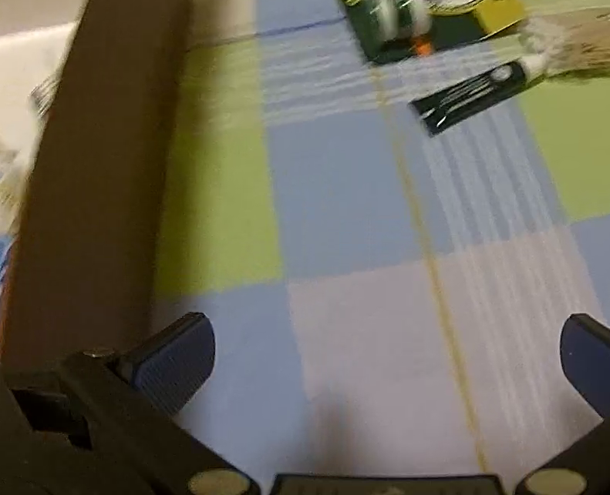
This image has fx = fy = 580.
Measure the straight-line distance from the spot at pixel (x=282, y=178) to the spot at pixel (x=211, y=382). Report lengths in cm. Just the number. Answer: 11.4
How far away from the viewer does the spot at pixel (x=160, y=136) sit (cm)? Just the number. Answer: 31.0
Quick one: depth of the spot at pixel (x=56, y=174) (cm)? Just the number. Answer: 19.8
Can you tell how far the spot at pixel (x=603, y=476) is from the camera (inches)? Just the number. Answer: 2.4
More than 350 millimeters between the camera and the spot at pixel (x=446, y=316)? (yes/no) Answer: no
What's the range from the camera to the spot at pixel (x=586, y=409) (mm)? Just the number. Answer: 237
